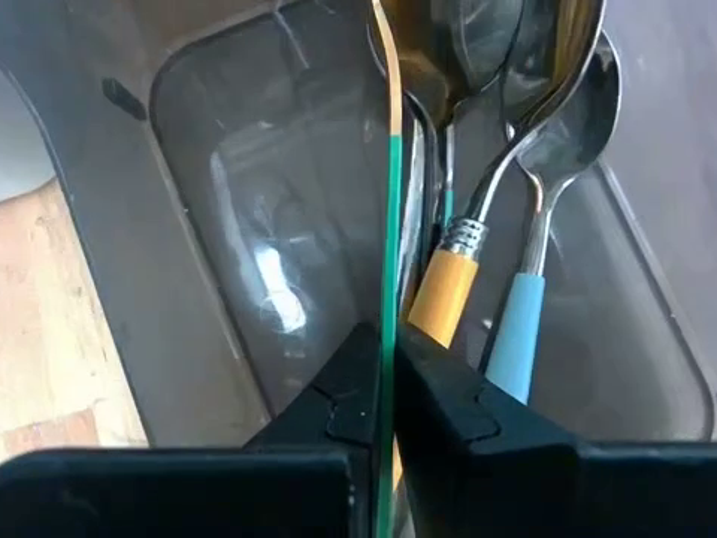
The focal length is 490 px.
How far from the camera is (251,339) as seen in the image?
0.145 meters

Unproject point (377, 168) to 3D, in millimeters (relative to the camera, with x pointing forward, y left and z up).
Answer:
(147, -5, 30)

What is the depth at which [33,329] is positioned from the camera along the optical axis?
5.77 inches

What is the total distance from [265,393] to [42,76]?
120 millimetres

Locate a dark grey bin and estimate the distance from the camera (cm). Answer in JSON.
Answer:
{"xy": [96, 178], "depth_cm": 14.8}

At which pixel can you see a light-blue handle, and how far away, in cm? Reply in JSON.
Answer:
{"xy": [516, 323], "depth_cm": 12.8}

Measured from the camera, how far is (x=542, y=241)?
140mm

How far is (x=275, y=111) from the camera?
14.9 cm

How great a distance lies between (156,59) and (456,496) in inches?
5.88

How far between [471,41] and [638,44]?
0.060 meters

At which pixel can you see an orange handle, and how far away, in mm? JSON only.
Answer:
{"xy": [439, 292], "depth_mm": 120}

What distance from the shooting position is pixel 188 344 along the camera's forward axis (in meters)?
0.146

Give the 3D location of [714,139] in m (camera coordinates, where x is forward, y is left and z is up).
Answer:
(0.148, -0.107, 0.039)

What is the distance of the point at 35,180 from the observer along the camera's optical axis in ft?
0.486

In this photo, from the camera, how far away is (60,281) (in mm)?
147

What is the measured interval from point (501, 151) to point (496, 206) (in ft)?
0.051

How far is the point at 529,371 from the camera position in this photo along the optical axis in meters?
0.126

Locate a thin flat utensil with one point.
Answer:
(395, 180)
